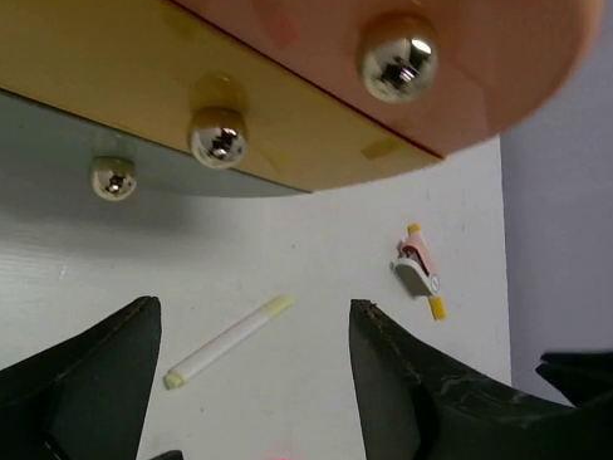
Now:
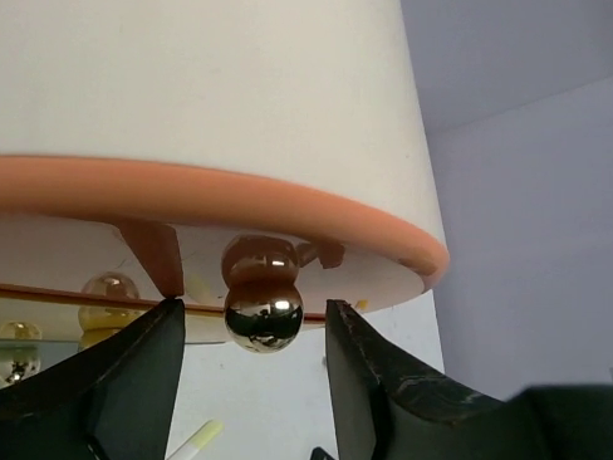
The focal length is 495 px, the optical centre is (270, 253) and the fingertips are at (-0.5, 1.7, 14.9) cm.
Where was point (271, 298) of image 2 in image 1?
[408, 34]
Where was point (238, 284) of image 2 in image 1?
[374, 17]
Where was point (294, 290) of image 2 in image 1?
[432, 31]
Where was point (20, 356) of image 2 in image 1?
[119, 168]
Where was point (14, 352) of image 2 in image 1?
[113, 163]
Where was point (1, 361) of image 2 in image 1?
[102, 171]
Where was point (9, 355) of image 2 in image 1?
[108, 166]
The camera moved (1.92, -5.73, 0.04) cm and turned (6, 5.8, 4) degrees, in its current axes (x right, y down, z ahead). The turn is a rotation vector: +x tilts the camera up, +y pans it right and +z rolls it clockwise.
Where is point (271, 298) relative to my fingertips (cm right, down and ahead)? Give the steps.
Match in image 1: (408, 34)
Lens distortion: small
Corrected for the turn = (408, 34) rotated by (-6, -5.8, -4) degrees = (338, 90)
Parallax in y = 90 - 298 = -208 px
Pixels from centre = 90 - 253 = -163 px
Depth = (focal length * move down - pixels from centre * move ahead) / parallax = (495 * (-5.73) - (-163) * 0.04) / (-208) = (-2836.35 - (-6.52)) / (-208) = -2829.83 / (-208) = 13.6 cm
Right of the camera = (x - centre x) * depth / focal length = (271 - 270) * 13.6 / 495 = 0.0 cm
Down from the camera = (y - centre y) * depth / focal length = (298 - 253) * 13.6 / 495 = 1.2 cm
Offset = (right, down, depth) - fingertips = (0.0, 1.2, 13.6) - (-0.5, 1.7, 14.9) = (0.5, -0.5, -1.3) cm
Would the fingertips close on that exact spot? maybe
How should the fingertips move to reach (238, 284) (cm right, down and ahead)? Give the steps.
Match in image 1: (374, 17)
Lens distortion: small
Corrected for the turn = (374, 17) rotated by (-6, -5.8, -4) degrees = (305, 76)
Parallax in y = 76 - 284 = -208 px
Pixels from centre = 76 - 253 = -177 px
Depth = (focal length * move down - pixels from centre * move ahead) / parallax = (495 * (-5.73) - (-177) * 0.04) / (-208) = (-2836.35 - (-7.08)) / (-208) = -2829.27 / (-208) = 13.6 cm
Right of the camera = (x - centre x) * depth / focal length = (238 - 270) * 13.6 / 495 = -0.9 cm
Down from the camera = (y - centre y) * depth / focal length = (284 - 253) * 13.6 / 495 = 0.9 cm
Offset = (right, down, depth) - fingertips = (-0.9, 0.9, 13.6) - (-0.5, 1.7, 14.9) = (-0.4, -0.8, -1.3) cm
Would the fingertips close on that exact spot? maybe
